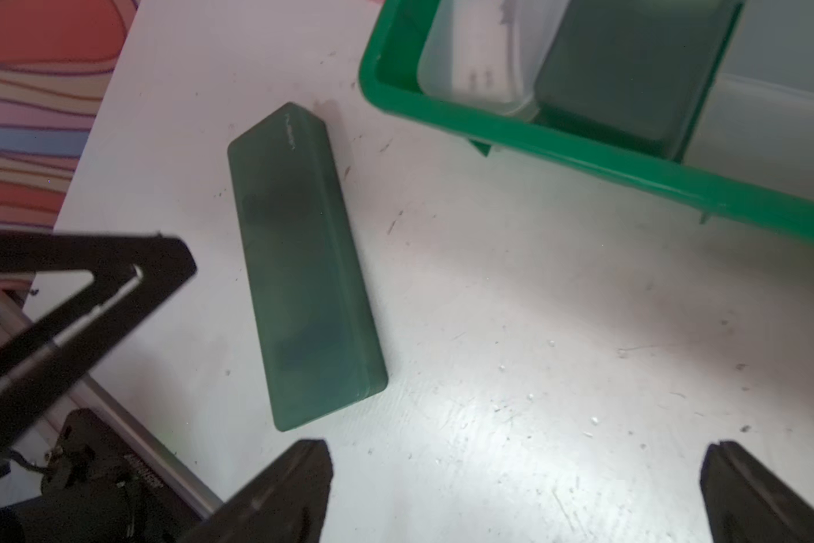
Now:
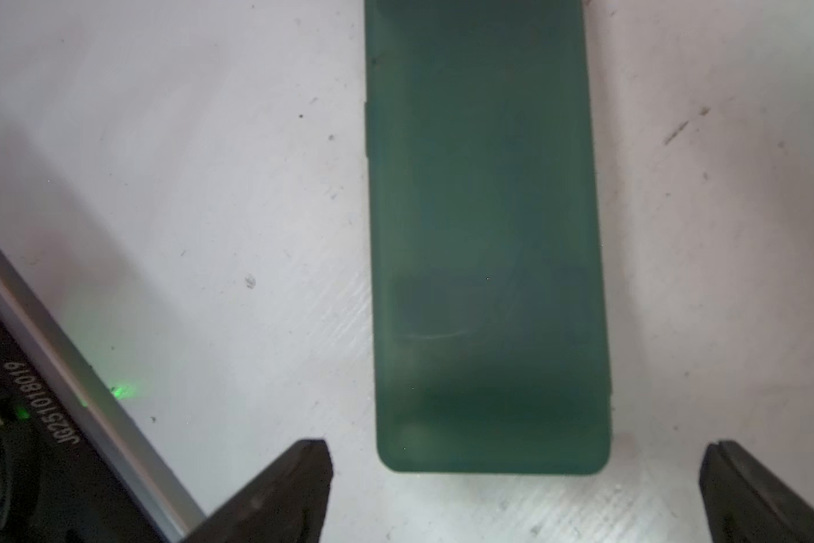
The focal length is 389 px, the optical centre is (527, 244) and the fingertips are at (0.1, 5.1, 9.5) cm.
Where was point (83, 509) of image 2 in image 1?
[170, 520]
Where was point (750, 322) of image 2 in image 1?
[440, 308]
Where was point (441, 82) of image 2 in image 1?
[277, 245]
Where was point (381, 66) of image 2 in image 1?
[250, 248]
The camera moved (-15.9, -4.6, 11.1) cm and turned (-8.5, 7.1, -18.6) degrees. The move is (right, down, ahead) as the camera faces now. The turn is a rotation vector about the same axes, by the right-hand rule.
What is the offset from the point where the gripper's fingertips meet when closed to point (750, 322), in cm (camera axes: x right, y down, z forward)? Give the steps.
In image 1: (440, 308)
Lens distortion: small
Corrected for the turn = (440, 308) rotated by (8.5, -7.1, 18.6) degrees = (382, 212)
Disparity in x = 382 - 750 = -368 px
Pixels from centre = 382 - 527 = -145 px
Depth = (focal length · move right - pixels from centre · move ahead) / disparity = (389 · (-15.9) - (-145) · 11.1) / (-368) = (-6185.1 - (-1609.5)) / (-368) = -4575.6 / (-368) = 12.4 cm
Right of the camera = (x - centre x) · depth / focal length = (750 - 527) · 12.4 / 389 = 7.1 cm
Down from the camera = (y - centre y) · depth / focal length = (322 - 244) · 12.4 / 389 = 2.5 cm
From the fingertips = (right, down, depth) - fingertips = (7.1, 2.5, 12.4) - (0.1, 5.1, 9.5) = (7.0, -2.6, 2.9) cm
Between the fingers? no
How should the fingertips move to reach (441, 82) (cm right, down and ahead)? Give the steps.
In image 1: (277, 245)
Lens distortion: small
Corrected for the turn = (277, 245) rotated by (8.5, -7.1, 18.6) degrees = (220, 86)
Disparity in x = 220 - 441 = -221 px
Pixels from centre = 220 - 527 = -307 px
Depth = (focal length · move right - pixels from centre · move ahead) / disparity = (389 · (-15.9) - (-307) · 11.1) / (-221) = (-6185.1 - (-3407.7)) / (-221) = -2777.4 / (-221) = 12.6 cm
Right of the camera ≈ -2.8 cm
Down from the camera ≈ -4.9 cm
From the fingertips = (right, down, depth) - fingertips = (-2.8, -4.9, 12.6) - (0.1, 5.1, 9.5) = (-2.9, -10.0, 3.1) cm
Between the fingers? no
